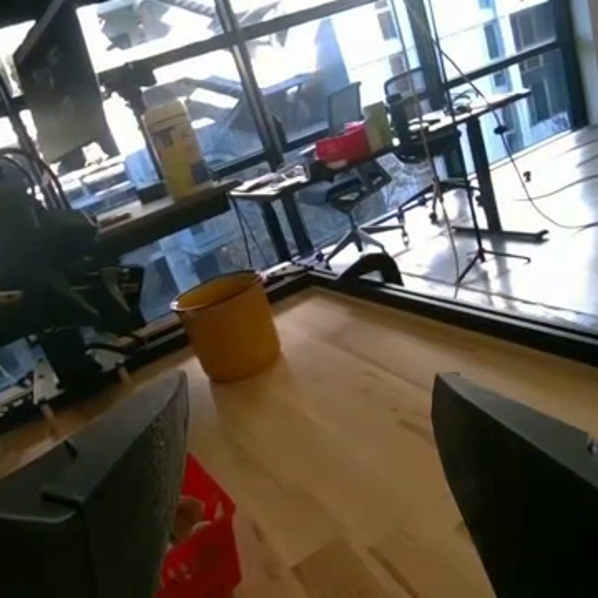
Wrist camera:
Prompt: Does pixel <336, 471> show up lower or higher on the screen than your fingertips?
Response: lower

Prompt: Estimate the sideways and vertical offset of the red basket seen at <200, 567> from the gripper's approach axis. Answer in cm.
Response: left 4.8 centimetres and down 19.6 centimetres

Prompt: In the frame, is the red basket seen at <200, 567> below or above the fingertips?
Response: below

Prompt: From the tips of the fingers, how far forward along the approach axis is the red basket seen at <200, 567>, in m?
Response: approximately 0.140 metres

